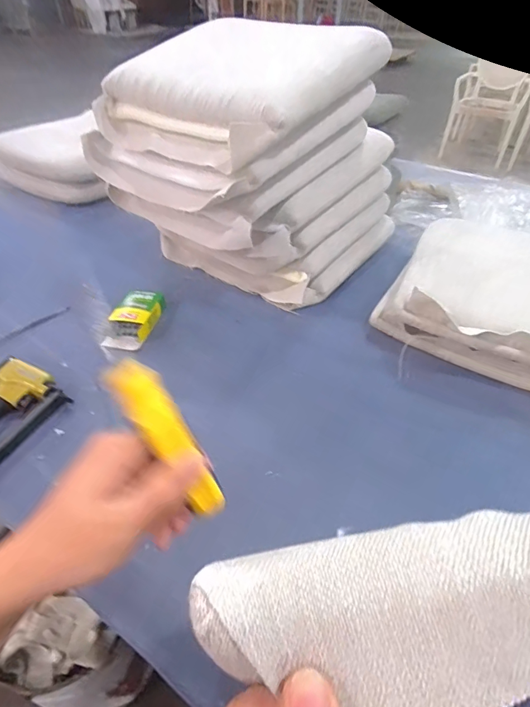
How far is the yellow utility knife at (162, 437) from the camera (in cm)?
27.6
